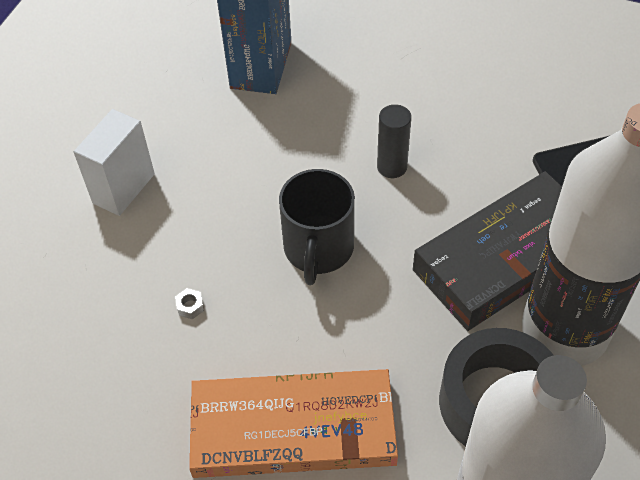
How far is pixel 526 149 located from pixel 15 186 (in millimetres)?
583

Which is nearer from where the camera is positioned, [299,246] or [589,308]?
[589,308]

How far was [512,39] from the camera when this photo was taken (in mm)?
1173

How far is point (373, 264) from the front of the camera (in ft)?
3.235

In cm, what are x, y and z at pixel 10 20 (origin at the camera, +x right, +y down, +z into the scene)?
(-40.2, -28.5, 121.4)

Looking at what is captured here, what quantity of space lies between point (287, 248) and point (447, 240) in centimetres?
16.5

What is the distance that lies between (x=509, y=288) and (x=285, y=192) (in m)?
0.244

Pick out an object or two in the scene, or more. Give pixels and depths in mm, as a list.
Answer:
- cylinder (393, 140): 997 mm
- box (115, 162): 977 mm

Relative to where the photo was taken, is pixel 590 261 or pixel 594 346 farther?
pixel 594 346

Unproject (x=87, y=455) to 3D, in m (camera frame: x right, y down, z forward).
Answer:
(-0.217, 0.201, 0.872)

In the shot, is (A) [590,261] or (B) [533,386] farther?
(A) [590,261]

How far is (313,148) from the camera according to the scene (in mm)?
1079

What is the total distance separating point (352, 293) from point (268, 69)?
0.301 metres

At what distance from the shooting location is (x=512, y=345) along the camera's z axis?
34.40 inches

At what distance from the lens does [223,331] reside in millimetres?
944

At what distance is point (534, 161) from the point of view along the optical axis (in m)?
1.052

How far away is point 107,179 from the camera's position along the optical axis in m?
0.976

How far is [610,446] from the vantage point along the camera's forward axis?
86.6 cm
